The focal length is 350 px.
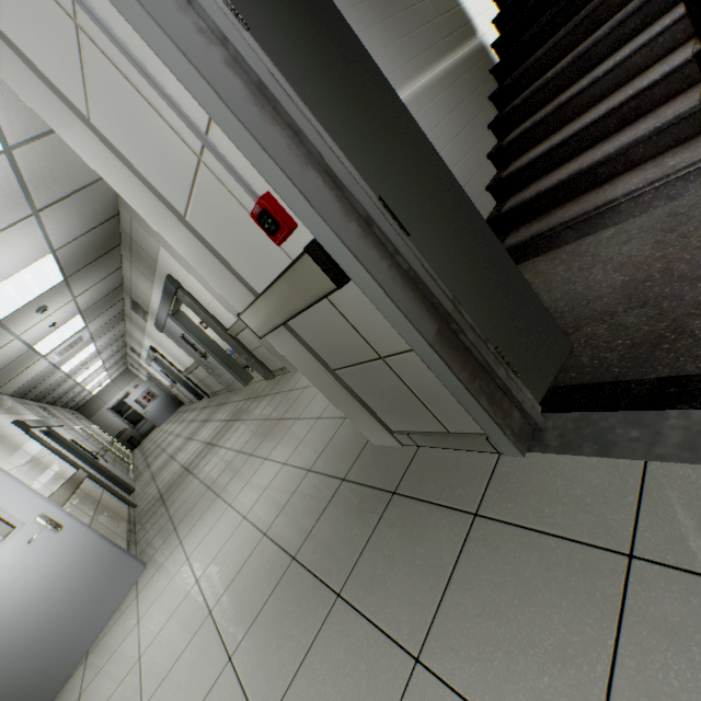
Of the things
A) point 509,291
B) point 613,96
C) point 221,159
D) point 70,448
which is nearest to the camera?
point 221,159

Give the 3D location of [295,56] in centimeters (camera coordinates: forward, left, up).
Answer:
(112, 18, 94)

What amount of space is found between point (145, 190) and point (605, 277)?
7.55 ft

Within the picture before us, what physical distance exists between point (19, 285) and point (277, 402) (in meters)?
3.60

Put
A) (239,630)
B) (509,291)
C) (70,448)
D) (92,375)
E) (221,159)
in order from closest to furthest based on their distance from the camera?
(221,159), (509,291), (239,630), (70,448), (92,375)

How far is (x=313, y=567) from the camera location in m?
1.77

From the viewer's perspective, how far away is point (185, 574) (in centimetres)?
275

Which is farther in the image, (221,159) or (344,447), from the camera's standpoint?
(344,447)

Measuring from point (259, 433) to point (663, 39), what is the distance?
15.4 feet

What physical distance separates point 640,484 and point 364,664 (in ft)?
3.54

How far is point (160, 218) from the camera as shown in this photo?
5.44 ft

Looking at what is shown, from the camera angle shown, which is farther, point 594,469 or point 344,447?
point 344,447

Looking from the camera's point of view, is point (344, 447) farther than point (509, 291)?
Yes

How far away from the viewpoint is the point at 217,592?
2.23m

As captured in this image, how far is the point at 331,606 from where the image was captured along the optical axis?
1506mm

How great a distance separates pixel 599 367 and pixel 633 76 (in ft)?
7.33

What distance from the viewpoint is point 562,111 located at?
2637mm

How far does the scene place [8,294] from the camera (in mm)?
4445

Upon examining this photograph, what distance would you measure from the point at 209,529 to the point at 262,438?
1106mm

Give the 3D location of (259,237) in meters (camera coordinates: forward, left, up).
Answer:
(1.37, 0.36, 0.44)

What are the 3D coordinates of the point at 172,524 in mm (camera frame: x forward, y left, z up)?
(3979, 2020, -1971)

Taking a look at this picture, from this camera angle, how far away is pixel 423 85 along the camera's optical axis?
111 inches

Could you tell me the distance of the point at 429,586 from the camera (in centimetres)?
126
